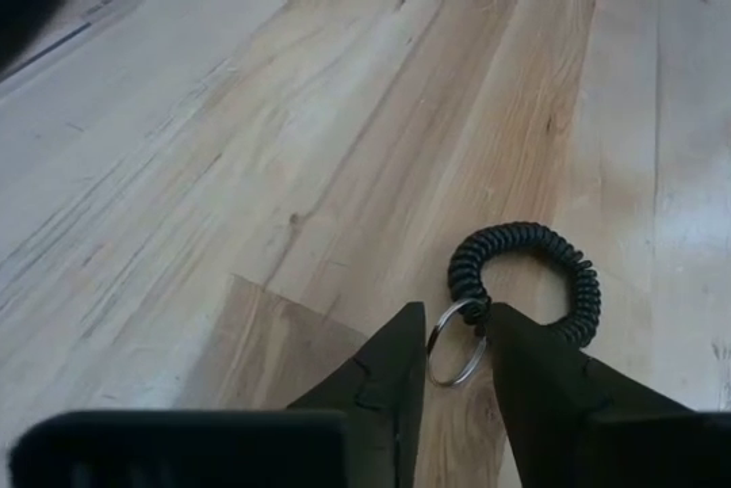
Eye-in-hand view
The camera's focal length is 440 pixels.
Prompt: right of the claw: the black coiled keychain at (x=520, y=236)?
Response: yep

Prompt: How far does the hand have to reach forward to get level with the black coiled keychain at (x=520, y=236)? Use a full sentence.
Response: The forward offset of the black coiled keychain at (x=520, y=236) from the gripper's fingertips along the gripper's pointing direction is 4.1 cm.

